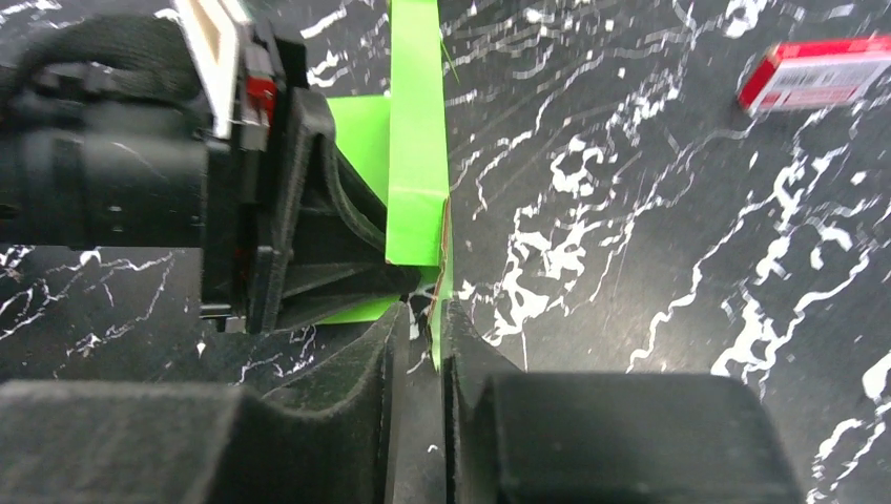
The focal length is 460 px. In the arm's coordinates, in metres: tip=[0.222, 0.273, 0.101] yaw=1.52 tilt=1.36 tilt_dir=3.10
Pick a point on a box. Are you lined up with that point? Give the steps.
Box: at (817, 74)
Where the gripper would land if it went straight down: (440, 374)
Offset right in the image ~ 0.230 m
Offset up in the image ~ 0.166 m
Image right, in the arm's axes = (cos(yaw), sin(yaw)) = (cos(1.52), sin(1.52)) = (0.051, 0.999)
Image up, in the arm's axes = (-sin(yaw), cos(yaw)) = (-0.999, 0.051)
Move = offset right * image right + offset up * image up = 0.230 * (0.051, 0.999) + 0.166 * (-0.999, 0.051) = (-0.154, 0.238) m
Target = tip + move = (0.222, 0.273) + (-0.154, 0.238) = (0.068, 0.511) m
Length of the move = sqrt((-0.154)**2 + 0.238**2) = 0.283 m
Lined up (within 0.02 m)? 0.283 >= 0.02, so no
